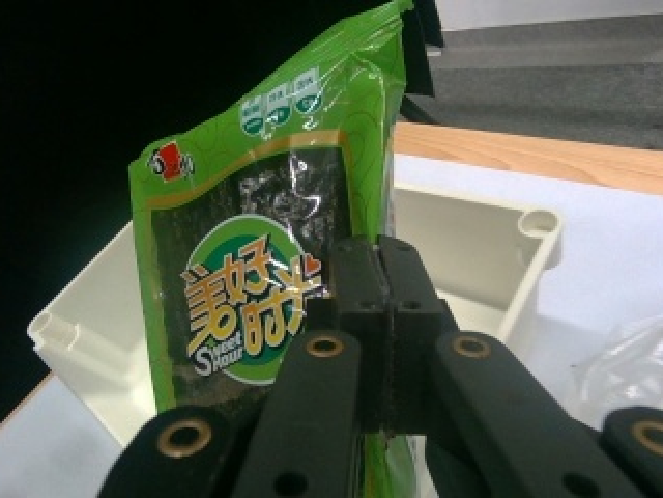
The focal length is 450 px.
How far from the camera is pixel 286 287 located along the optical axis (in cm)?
12.4

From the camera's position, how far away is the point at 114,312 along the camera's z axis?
352mm

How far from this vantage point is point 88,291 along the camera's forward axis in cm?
33.6

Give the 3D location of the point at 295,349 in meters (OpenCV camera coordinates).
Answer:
(-0.006, 0.015, 0.069)

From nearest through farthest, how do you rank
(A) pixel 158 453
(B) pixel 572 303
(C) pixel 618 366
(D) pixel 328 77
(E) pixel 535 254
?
(A) pixel 158 453
(D) pixel 328 77
(E) pixel 535 254
(C) pixel 618 366
(B) pixel 572 303

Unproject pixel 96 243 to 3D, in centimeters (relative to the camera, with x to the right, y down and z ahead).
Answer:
(-56.7, -1.3, 108.5)

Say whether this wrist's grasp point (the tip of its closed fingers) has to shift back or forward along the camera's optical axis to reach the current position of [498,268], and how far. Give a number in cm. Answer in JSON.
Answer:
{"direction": "forward", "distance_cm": 13.8}

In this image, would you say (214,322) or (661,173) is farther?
(661,173)

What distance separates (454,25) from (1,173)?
1.60m

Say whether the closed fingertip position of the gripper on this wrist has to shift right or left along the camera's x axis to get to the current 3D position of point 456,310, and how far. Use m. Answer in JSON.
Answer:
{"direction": "right", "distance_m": 0.070}

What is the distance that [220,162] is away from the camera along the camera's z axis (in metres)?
0.14

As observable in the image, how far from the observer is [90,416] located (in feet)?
1.14

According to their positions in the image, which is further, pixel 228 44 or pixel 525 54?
pixel 525 54

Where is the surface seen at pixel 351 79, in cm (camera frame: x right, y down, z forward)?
(0.5, -4.3, 11.4)

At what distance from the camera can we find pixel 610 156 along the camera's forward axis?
1.115 feet

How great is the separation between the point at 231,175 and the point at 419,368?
0.08 metres

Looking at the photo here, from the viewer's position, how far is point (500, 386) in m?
0.06

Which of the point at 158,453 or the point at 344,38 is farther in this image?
the point at 344,38

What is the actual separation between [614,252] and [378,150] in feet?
0.75

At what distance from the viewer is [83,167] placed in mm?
1013

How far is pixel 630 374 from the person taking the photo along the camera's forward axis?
0.22m

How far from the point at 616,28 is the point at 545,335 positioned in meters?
1.59

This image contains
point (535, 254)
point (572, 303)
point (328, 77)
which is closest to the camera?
point (328, 77)

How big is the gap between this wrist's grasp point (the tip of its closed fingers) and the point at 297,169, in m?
0.04

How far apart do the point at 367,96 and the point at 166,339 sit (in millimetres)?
104

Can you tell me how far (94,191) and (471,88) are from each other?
47.32 inches

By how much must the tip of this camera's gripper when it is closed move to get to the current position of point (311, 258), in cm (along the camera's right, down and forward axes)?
(-1.4, -0.4, 0.8)
